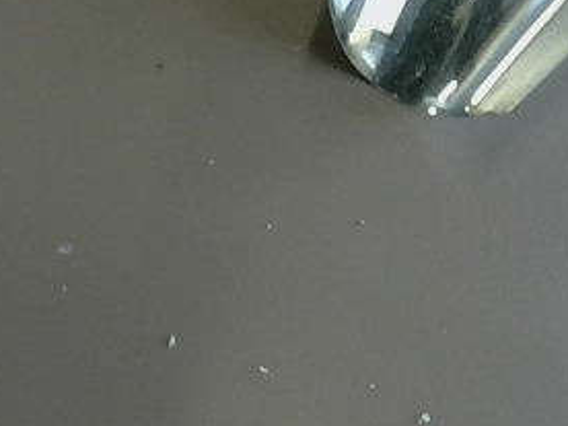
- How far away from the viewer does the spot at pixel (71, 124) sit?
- 29.0 cm
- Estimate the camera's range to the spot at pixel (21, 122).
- 29.0 cm
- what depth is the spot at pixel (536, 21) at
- 26.5 cm
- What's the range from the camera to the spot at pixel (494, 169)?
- 29.0 cm
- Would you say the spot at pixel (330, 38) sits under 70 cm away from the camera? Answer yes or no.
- yes
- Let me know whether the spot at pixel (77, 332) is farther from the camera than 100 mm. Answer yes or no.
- yes
